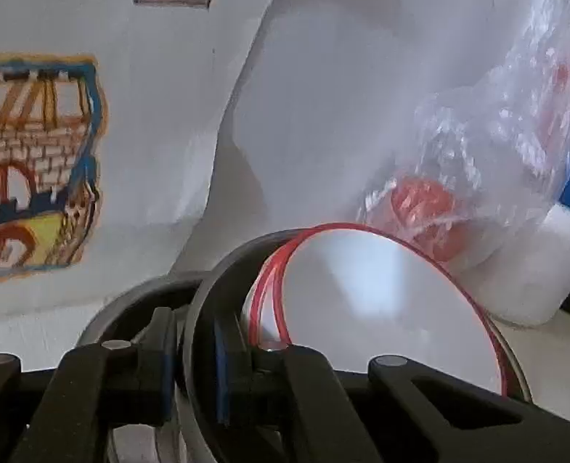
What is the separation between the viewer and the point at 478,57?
38.9 centimetres

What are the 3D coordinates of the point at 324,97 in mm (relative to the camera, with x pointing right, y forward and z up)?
(23, 293, 73)

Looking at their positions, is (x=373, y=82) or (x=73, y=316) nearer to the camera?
(x=73, y=316)

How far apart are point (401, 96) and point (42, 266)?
248 mm

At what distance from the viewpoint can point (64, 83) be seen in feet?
0.58

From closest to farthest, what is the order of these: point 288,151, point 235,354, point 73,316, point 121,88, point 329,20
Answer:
1. point 235,354
2. point 121,88
3. point 73,316
4. point 329,20
5. point 288,151

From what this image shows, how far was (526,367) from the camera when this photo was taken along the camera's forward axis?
13.85 inches

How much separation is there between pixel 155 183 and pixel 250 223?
0.09 m

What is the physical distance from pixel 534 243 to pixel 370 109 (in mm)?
150

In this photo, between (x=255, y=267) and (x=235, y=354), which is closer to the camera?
(x=235, y=354)

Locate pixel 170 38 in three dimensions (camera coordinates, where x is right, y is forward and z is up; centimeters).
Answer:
(-4.4, 20.0, 7.5)

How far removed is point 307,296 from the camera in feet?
0.59

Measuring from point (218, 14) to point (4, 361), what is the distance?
167 mm

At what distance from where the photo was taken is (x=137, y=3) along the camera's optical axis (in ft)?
0.59

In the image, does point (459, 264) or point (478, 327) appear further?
point (459, 264)

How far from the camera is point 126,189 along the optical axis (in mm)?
226

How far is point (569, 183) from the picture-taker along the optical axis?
34.0 cm

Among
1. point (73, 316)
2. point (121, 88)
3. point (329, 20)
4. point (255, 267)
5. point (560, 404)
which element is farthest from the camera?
point (560, 404)

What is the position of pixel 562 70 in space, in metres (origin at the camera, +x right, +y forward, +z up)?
(0.180, 0.303, 0.097)

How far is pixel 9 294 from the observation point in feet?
0.68

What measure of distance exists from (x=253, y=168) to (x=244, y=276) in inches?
5.18

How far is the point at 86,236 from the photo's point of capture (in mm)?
220

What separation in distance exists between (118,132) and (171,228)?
61mm
